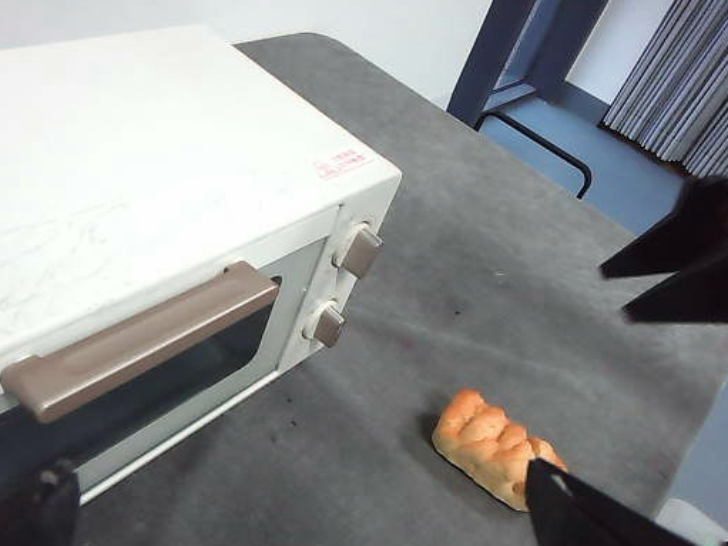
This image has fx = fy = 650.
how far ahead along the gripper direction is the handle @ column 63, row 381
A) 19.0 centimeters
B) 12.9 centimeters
B)
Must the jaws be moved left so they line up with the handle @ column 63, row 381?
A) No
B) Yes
B)
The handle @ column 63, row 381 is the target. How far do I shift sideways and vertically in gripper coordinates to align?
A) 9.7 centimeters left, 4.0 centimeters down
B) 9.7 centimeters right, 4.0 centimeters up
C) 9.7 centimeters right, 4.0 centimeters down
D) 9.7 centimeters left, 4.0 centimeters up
A)
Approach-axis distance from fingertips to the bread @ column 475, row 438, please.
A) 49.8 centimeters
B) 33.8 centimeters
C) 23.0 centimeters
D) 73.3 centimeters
B)
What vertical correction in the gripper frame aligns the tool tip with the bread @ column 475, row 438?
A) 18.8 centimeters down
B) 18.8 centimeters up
A)
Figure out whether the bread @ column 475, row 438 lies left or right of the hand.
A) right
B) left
A)
